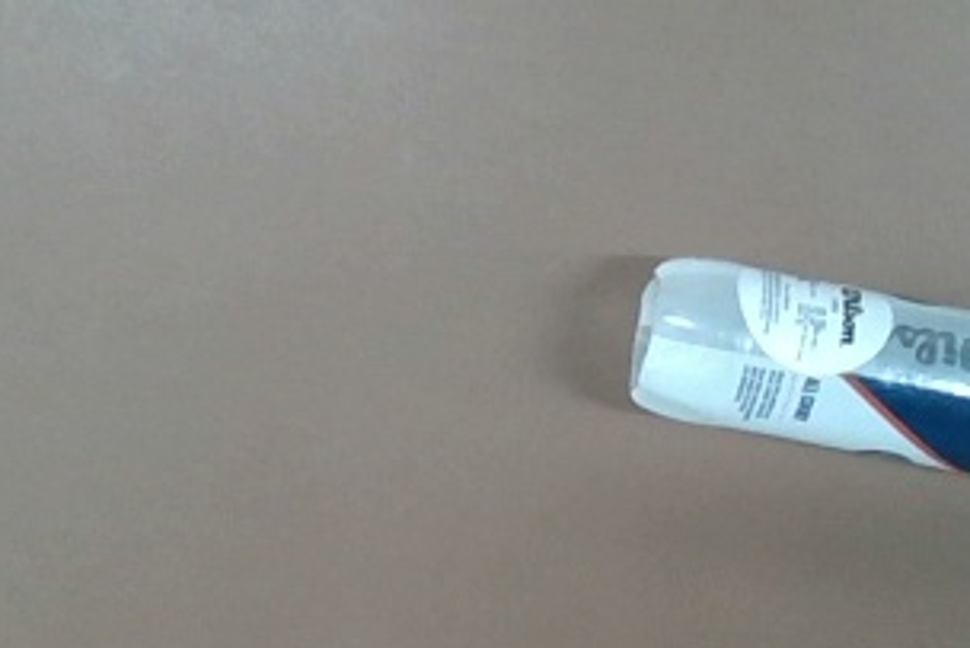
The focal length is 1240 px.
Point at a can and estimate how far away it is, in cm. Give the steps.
Location: (745, 349)
Opposite edges: (873, 450), (902, 297)
Size in pixels = √((902 − 873)² + (450 − 297)²) = 156 px
Actual size ≈ 7.0 cm
Depth = focal length × actual size ÷ size in pixels = 1240 × 7.0 ÷ 156 = 55.6 cm
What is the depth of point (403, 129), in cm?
59.3
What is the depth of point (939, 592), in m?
0.629
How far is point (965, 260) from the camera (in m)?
0.596
